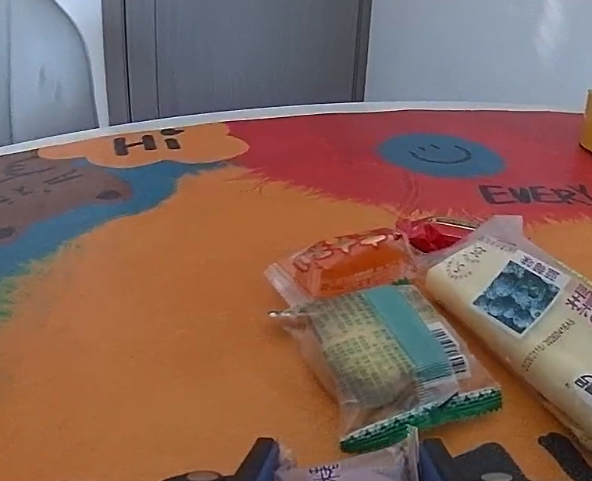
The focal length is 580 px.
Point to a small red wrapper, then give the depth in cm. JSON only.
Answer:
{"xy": [433, 233], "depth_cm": 27.8}

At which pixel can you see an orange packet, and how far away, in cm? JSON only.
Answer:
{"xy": [354, 259], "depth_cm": 24.3}

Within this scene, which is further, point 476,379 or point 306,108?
point 306,108

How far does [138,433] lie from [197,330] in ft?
0.19

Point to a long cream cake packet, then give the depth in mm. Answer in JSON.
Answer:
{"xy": [571, 338], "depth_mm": 190}

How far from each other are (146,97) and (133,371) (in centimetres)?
174.6

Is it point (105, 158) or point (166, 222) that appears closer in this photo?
point (166, 222)

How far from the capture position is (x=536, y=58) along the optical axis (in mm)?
1101

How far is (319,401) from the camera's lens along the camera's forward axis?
0.20 meters

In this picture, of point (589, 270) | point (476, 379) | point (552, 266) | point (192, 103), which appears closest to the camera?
point (476, 379)

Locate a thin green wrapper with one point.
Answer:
(422, 416)

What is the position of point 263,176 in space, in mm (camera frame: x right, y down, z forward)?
(-21, -42, 376)

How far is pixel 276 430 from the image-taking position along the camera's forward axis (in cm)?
19.0

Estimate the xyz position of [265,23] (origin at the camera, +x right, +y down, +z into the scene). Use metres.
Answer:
(-0.108, -0.716, 1.819)

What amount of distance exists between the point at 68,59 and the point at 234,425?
2.524ft

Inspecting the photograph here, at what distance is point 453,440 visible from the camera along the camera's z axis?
0.604 feet

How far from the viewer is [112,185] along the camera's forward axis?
365 mm

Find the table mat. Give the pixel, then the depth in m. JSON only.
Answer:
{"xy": [123, 338], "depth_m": 0.231}

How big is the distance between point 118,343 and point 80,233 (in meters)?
0.10

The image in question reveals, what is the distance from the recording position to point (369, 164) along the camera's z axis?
39.9cm

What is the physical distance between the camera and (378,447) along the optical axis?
7.03 inches

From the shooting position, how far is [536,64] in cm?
110.2
